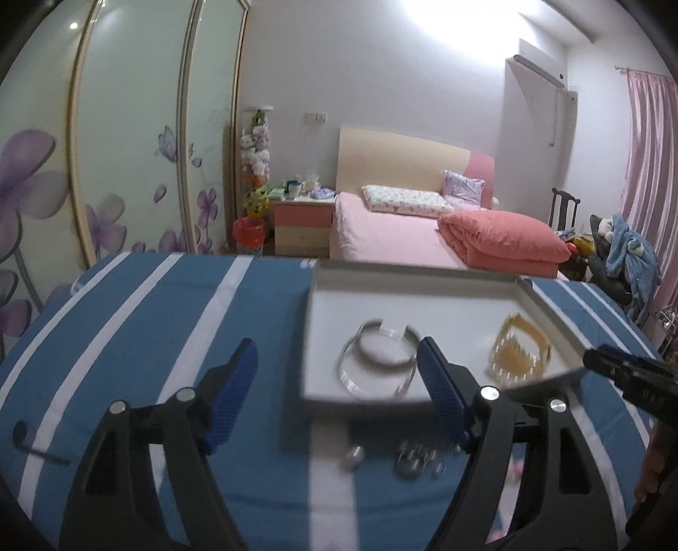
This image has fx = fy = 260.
Tell me by how much the pink bed @ <423, 237> is farther from the camera than the shallow white box tray @ <326, 305>.
about 112 cm
How much distance lies between the pink bed @ <423, 237> and the point at <192, 98>, point to point?
about 157 cm
Is the nightstand @ <301, 224> less than 300 cm away from where the picture was taken? Reply YES or NO.
YES
what is the distance from camera to the point at <179, 174> minus the distance to the point at <237, 470>
about 103 cm
Is it the point at <190, 178> or the point at <297, 197> that's closer to the camera?
the point at <190, 178>
whether the point at <370, 85> is farther from the viewer than the point at <192, 98>
Reply YES or NO.
YES
Give me the range from the camera to the point at <270, 80>.
about 162 cm
